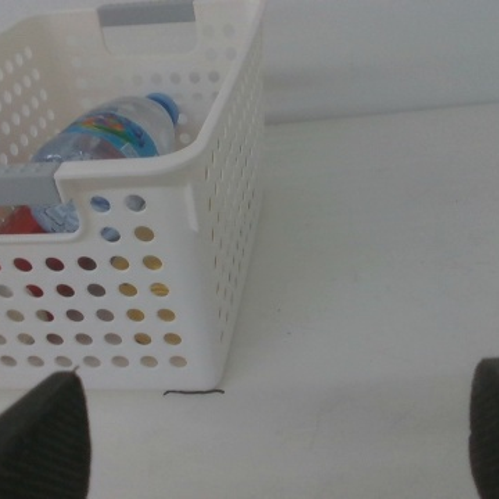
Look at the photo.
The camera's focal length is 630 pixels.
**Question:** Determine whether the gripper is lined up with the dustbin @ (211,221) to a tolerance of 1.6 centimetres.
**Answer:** no

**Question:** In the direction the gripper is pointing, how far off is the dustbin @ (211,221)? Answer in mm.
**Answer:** 170 millimetres

